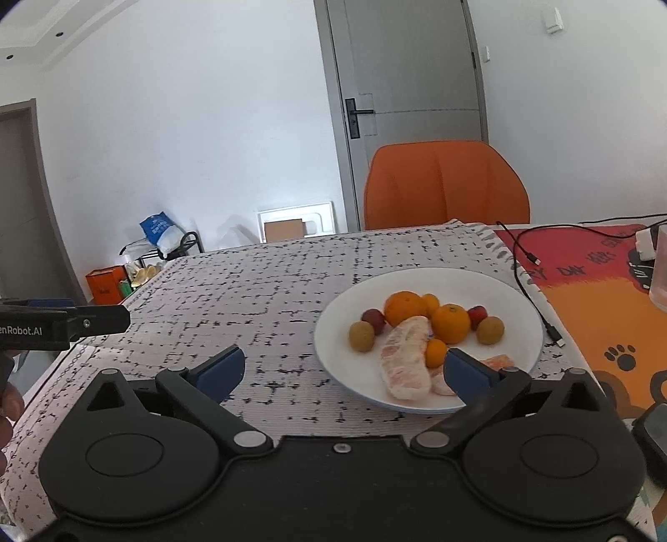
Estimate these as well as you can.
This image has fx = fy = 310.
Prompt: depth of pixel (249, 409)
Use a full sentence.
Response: The distance from the camera to pixel (249, 409) is 9.6 inches.

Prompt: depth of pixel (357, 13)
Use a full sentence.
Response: The distance from the camera to pixel (357, 13) is 50.1 inches.

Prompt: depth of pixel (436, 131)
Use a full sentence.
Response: The distance from the camera to pixel (436, 131) is 61.4 inches.

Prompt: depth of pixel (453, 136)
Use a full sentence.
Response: The distance from the camera to pixel (453, 136) is 61.5 inches.

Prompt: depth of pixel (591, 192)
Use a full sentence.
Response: The distance from the camera to pixel (591, 192) is 29.0 inches.

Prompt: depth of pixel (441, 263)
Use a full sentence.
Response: The distance from the camera to pixel (441, 263) is 17.2 inches.

